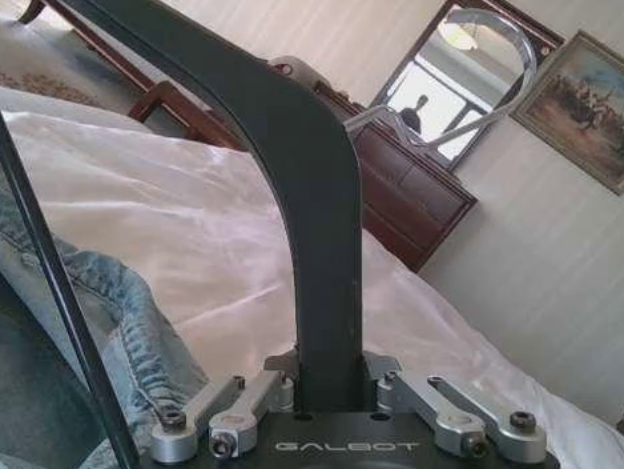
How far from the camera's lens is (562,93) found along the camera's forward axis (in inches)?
124.47

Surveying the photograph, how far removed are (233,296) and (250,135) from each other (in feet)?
1.638

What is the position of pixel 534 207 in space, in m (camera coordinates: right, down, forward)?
(1.390, -0.170, 3.276)

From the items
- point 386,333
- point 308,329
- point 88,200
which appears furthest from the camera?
point 386,333

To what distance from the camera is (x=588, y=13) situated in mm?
3106

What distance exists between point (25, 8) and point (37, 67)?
1.271m

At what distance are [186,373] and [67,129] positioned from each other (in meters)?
0.601

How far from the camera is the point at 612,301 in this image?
317.7cm

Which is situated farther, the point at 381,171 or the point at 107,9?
the point at 381,171

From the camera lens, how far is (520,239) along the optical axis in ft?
10.872

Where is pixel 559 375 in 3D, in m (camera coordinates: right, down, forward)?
(1.573, 0.894, 3.296)

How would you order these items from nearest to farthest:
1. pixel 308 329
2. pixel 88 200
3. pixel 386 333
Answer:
pixel 308 329
pixel 88 200
pixel 386 333

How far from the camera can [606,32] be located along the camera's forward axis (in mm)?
3083

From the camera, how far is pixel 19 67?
2.770 metres

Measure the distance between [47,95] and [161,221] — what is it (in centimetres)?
239.9

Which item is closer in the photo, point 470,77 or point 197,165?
point 197,165

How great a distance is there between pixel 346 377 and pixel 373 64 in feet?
11.678

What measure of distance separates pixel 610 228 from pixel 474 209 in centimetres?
79.6

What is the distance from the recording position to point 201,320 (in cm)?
58.3

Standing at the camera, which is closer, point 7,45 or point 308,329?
point 308,329

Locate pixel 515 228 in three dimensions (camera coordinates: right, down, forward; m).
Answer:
(1.290, -0.037, 3.319)

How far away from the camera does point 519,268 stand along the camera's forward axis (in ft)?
10.922

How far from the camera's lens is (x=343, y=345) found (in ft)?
0.624
